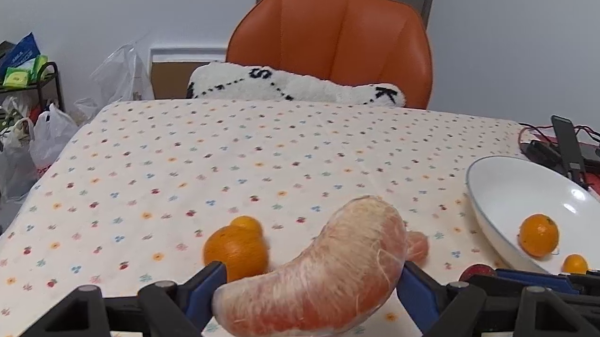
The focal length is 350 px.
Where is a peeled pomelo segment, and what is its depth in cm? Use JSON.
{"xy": [318, 295], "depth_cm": 12.1}
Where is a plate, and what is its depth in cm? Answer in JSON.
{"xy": [508, 188], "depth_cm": 34.2}
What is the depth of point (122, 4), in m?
1.299
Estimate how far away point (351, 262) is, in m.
0.131
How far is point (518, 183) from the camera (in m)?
0.348
